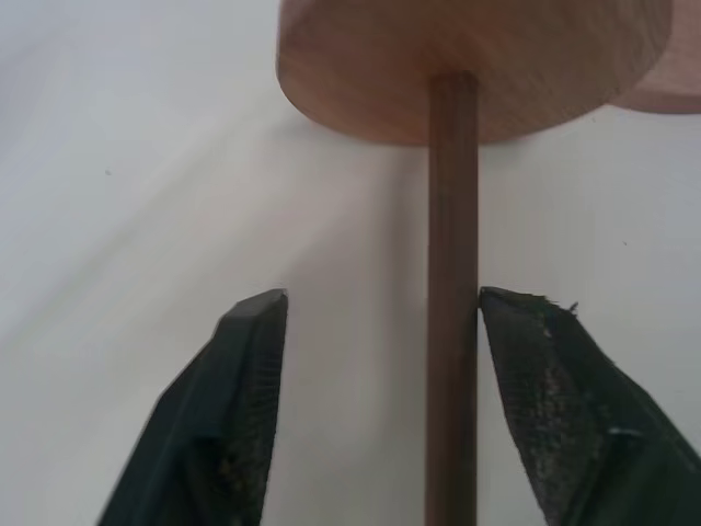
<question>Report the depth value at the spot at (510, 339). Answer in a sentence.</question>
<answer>Looking through the camera, the spot at (510, 339) is about 8.3 centimetres away.</answer>
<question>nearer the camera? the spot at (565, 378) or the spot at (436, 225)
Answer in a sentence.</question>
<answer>Weighing the spot at (565, 378) against the spot at (436, 225) for camera distance, the nearer is the spot at (565, 378).</answer>
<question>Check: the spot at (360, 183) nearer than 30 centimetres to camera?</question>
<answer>Yes.</answer>
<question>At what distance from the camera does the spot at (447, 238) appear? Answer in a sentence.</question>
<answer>Along the camera's viewing axis, the spot at (447, 238) is 9.9 centimetres out.</answer>
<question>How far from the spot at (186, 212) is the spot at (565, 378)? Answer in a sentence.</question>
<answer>The actual distance between the spot at (565, 378) and the spot at (186, 212) is close to 13.5 centimetres.</answer>
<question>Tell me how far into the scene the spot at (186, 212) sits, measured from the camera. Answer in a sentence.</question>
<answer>From the viewpoint of this photo, the spot at (186, 212) is 15.7 centimetres away.</answer>
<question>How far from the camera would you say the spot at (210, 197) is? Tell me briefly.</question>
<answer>The spot at (210, 197) is at a depth of 15.7 centimetres.</answer>
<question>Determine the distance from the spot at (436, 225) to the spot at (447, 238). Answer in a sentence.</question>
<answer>The actual distance between the spot at (436, 225) and the spot at (447, 238) is close to 0.5 centimetres.</answer>
